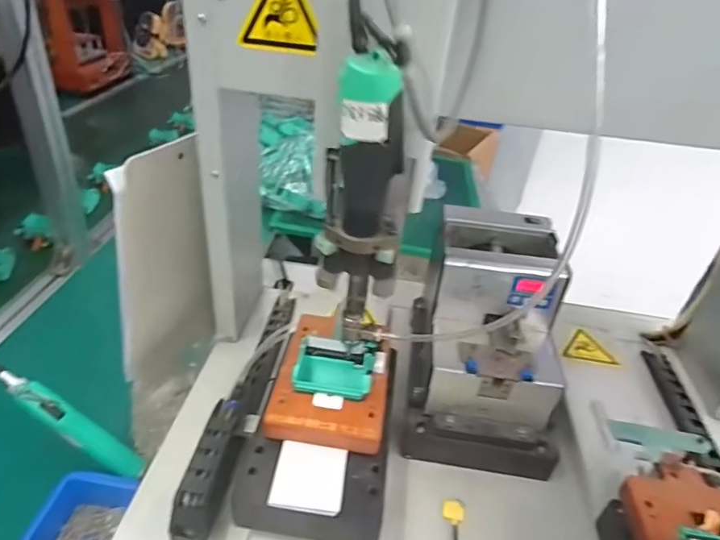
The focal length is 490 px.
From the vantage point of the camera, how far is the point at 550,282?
0.488m

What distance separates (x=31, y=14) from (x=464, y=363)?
2.430 feet

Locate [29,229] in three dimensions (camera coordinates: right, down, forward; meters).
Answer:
(-0.651, -0.080, 0.958)

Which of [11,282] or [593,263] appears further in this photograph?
[593,263]

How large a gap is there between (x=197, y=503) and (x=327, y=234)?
9.50 inches

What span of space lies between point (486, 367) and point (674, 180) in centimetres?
80.9

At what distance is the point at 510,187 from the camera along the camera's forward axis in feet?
4.165

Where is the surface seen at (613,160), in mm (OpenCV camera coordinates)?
(559, -241, 1089)

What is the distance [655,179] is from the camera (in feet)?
3.412

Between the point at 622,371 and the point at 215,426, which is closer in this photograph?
the point at 215,426

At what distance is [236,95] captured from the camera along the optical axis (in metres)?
0.460

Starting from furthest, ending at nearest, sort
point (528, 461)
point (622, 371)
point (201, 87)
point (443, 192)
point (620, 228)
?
point (443, 192) > point (620, 228) > point (622, 371) > point (528, 461) > point (201, 87)

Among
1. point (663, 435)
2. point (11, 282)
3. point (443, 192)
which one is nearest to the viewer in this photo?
point (663, 435)

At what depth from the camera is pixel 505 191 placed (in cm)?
128.8

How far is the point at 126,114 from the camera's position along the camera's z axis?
6.183 feet

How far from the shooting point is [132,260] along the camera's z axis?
509 mm

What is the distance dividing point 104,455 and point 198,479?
0.759ft

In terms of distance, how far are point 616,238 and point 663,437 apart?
0.828 m

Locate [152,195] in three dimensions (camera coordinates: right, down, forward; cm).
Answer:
(-20.7, -7.4, 48.8)

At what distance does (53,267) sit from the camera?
2.888ft

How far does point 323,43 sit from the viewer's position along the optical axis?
13.54 inches

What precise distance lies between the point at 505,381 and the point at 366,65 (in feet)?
1.017

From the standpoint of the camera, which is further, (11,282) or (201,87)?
(11,282)
